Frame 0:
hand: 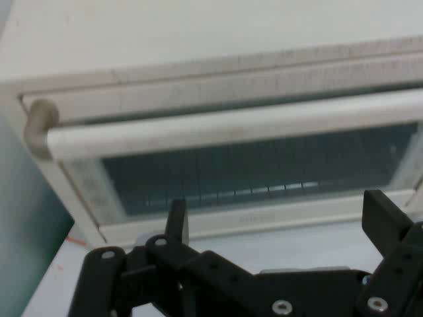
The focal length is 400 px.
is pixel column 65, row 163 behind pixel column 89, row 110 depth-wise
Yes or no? Yes.
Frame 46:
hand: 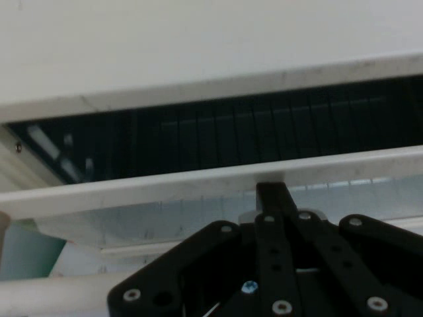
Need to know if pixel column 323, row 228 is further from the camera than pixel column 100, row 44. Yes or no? No.
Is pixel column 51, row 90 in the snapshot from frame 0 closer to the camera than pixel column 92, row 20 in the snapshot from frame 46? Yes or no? No.
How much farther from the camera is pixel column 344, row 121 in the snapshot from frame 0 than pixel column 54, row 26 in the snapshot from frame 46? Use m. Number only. 0.109
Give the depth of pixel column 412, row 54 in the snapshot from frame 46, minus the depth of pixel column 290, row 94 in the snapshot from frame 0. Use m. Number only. -0.156
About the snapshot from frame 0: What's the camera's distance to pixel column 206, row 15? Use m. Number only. 0.320
